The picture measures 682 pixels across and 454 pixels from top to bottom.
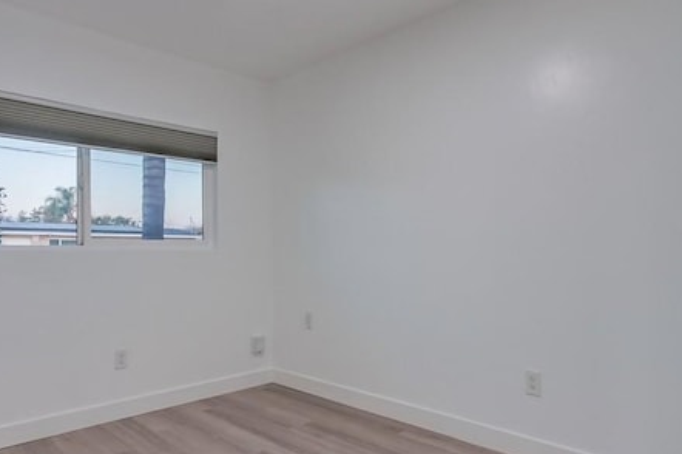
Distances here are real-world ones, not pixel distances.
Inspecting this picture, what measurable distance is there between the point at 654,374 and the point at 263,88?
318 centimetres

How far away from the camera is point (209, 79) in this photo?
3.58 meters

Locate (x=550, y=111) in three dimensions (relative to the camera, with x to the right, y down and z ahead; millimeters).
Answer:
(995, -542, 2475)

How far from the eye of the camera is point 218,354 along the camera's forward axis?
3519 millimetres

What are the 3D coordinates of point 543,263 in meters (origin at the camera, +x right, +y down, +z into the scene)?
(0.98, 0.18, 2.45)

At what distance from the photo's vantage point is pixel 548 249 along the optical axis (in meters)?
2.44

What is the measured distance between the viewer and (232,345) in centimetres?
362

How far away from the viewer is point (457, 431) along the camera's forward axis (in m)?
2.70

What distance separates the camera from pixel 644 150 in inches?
86.1

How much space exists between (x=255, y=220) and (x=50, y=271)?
60.9 inches

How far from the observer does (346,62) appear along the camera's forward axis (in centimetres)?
345

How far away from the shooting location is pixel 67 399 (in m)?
2.72

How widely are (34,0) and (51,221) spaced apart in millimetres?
1185

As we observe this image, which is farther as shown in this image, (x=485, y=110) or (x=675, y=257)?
(x=485, y=110)

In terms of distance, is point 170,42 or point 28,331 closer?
point 28,331

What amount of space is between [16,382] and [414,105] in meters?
2.76

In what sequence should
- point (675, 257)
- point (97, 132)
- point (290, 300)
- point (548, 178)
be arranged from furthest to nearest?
point (290, 300) → point (97, 132) → point (548, 178) → point (675, 257)

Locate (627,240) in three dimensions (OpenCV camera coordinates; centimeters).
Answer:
(123, 6, 221)

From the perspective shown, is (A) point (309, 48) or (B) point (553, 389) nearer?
(B) point (553, 389)

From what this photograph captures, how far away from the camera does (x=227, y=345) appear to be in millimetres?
3586

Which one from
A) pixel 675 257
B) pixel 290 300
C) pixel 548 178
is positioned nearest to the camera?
pixel 675 257

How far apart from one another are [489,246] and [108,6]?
7.92ft

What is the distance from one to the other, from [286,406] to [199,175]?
1.80 m
